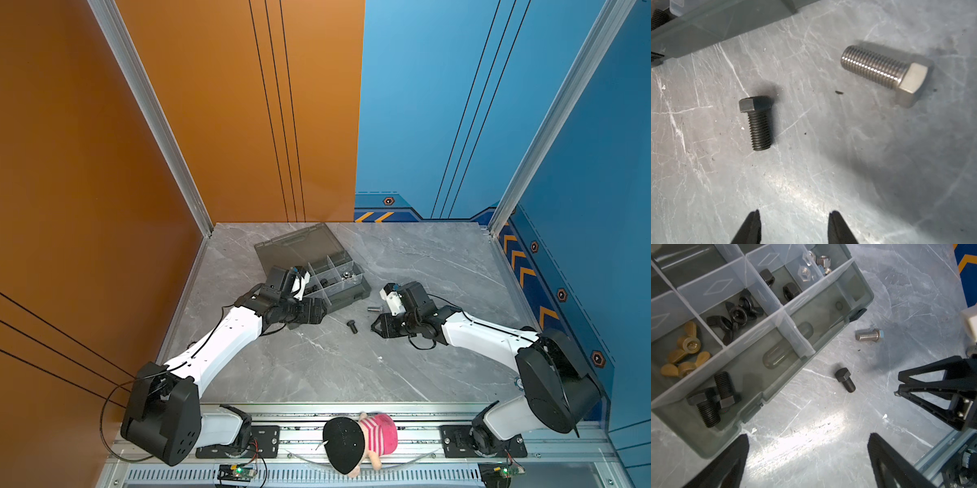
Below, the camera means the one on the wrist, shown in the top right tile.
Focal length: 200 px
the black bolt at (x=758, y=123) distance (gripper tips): 7.7 cm
